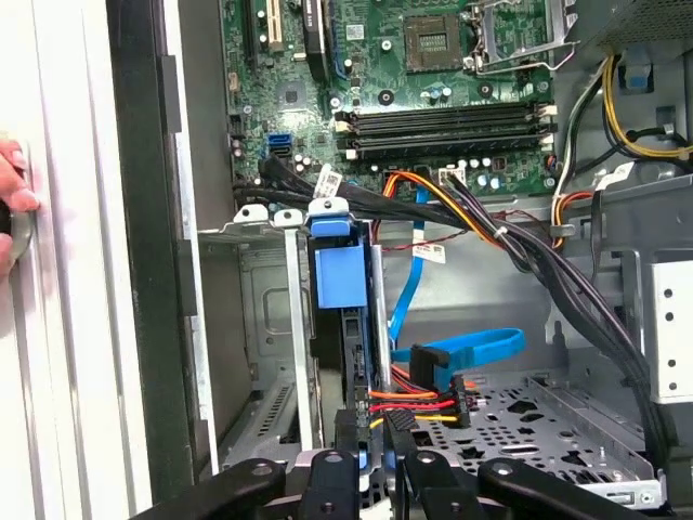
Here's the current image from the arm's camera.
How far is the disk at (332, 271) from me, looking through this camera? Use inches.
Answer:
It's about 7.4 inches away.
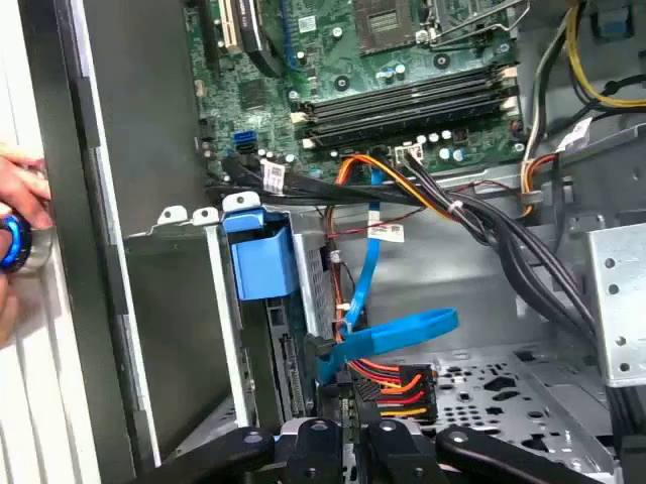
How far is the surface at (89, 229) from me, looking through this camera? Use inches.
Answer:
It's about 6.9 inches away.
